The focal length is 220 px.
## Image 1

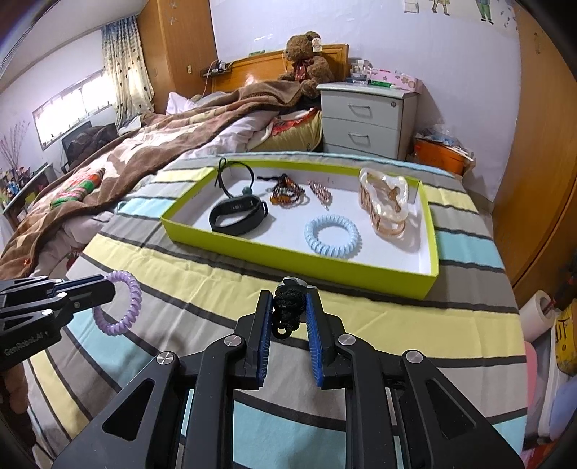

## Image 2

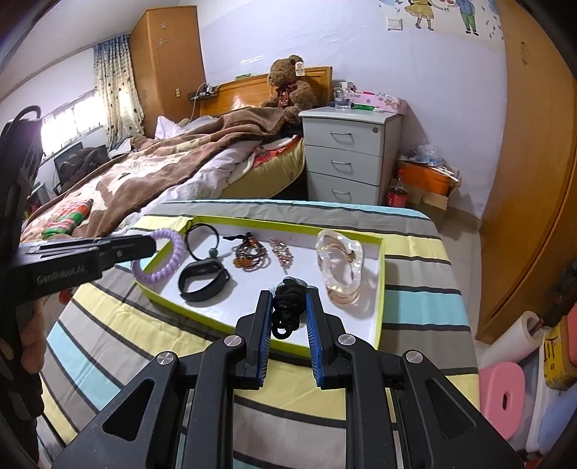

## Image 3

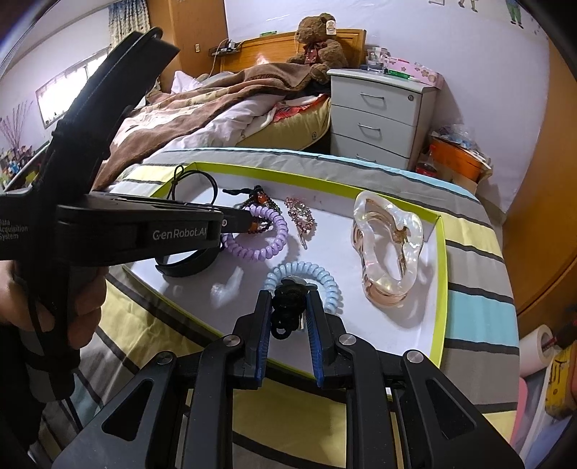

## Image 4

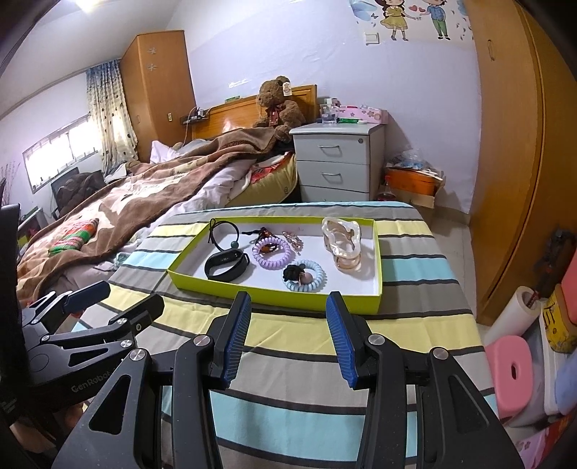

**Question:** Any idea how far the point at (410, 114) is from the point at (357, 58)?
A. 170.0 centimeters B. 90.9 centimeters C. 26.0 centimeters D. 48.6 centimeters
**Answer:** D

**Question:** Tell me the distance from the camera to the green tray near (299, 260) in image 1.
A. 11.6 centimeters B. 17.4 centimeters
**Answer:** B

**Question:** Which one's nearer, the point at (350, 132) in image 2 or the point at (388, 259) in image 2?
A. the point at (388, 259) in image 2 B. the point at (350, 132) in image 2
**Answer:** A

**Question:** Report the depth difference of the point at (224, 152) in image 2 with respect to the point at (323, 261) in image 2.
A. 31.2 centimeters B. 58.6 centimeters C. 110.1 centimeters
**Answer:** B

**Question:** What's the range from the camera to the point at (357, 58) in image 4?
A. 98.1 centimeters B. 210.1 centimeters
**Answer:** A

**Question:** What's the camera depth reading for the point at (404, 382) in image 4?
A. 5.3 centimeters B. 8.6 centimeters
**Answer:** A

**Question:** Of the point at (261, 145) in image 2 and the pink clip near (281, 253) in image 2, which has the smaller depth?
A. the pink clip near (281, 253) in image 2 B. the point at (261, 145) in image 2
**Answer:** A

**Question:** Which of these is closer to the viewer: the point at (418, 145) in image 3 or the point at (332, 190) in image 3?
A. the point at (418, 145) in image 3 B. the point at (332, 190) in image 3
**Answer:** B

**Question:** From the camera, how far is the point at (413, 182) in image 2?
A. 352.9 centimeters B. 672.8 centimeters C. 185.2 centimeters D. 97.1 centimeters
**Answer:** D

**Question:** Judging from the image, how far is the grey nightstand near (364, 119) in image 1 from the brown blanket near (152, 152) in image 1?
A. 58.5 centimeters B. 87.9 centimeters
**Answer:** B

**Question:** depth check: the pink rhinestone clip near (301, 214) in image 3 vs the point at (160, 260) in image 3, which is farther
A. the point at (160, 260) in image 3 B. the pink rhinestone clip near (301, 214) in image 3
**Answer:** B

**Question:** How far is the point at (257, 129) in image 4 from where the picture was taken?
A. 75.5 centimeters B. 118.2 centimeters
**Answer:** B

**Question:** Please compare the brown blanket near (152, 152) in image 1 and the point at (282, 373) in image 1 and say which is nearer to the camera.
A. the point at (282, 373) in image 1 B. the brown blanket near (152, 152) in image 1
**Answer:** A

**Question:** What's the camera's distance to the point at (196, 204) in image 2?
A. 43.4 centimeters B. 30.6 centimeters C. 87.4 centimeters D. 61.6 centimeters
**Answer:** A

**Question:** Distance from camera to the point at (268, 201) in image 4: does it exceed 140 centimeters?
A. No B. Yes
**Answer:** A

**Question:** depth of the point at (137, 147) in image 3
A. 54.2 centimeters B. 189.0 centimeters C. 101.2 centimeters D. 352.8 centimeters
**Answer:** A

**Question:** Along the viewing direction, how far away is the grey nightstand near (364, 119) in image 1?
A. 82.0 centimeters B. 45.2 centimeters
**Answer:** A

